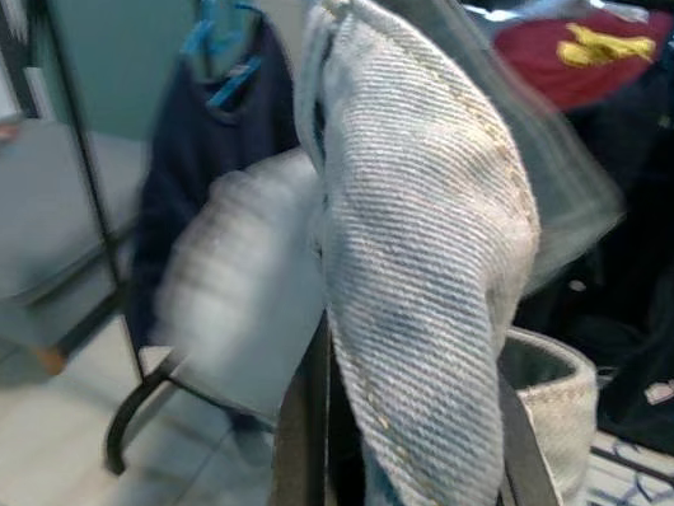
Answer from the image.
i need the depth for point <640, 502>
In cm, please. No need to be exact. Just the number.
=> 84
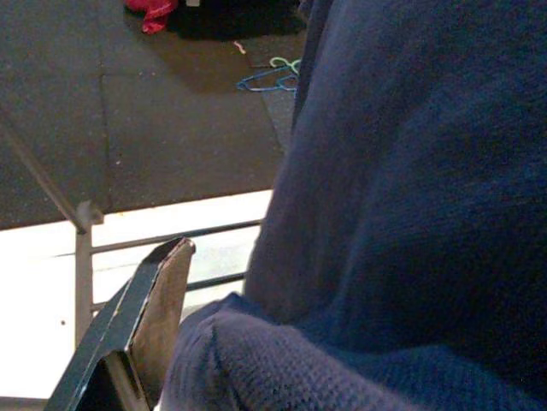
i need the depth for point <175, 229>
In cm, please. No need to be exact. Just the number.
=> 80
